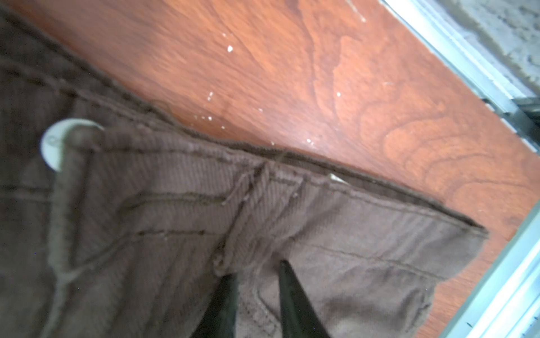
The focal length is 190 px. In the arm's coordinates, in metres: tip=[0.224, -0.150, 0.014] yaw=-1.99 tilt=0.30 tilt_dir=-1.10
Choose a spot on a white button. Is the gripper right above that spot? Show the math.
White button: pixel (58, 143)
Going straight down, the gripper lands at: (264, 275)
Offset right in the picture ~ -0.068 m
Offset up in the picture ~ 0.064 m
Picture right, in the arm's axes = (cos(yaw), sin(yaw)) = (cos(-1.99), sin(-1.99)) = (-0.407, -0.913)
Picture up, in the arm's axes = (-sin(yaw), cos(yaw)) = (0.913, -0.407)
Move = offset right * picture right + offset up * picture up = -0.068 * (-0.407, -0.913) + 0.064 * (0.913, -0.407) = (0.086, 0.036) m
New position = tip + move = (0.224, -0.150) + (0.086, 0.036) = (0.310, -0.114) m
Distance to move = sqrt(0.086**2 + 0.036**2) = 0.093 m
Lined up (within 0.02 m)? 0.093 >= 0.02, so no
